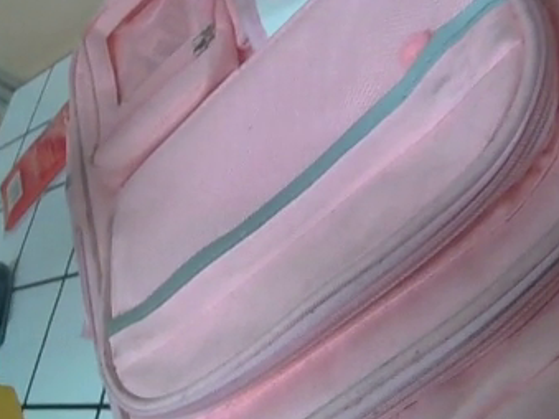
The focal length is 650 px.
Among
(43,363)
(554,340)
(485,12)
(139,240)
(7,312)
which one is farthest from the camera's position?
(7,312)

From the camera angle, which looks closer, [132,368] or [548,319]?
[548,319]

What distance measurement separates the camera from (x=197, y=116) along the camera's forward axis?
1.050 ft

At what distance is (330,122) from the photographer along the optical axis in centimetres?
25.1

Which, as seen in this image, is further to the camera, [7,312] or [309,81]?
[7,312]

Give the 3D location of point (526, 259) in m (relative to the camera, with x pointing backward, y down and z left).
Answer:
(-0.177, 0.014, -0.068)

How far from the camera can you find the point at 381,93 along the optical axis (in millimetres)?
236

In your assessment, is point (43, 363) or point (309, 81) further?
point (43, 363)

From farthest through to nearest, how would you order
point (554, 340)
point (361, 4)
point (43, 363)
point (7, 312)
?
1. point (7, 312)
2. point (43, 363)
3. point (361, 4)
4. point (554, 340)

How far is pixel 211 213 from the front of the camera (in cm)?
28.2

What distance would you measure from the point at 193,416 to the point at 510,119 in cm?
15.6

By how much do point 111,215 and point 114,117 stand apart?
0.242ft

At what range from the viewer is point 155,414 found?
256 mm

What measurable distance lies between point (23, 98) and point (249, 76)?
58.9 cm

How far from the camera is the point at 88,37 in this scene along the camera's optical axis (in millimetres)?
444

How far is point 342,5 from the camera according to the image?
270 millimetres

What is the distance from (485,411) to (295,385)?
6.6 centimetres

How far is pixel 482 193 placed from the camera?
0.604 ft

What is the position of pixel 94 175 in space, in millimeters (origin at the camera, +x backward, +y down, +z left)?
(-383, -20, 108)

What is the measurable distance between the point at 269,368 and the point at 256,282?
31 millimetres

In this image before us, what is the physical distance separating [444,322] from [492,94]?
0.068 meters

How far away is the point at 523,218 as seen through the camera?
0.183 m

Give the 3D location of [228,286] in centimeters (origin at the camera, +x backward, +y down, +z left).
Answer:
(-24.9, 2.9, 1.9)
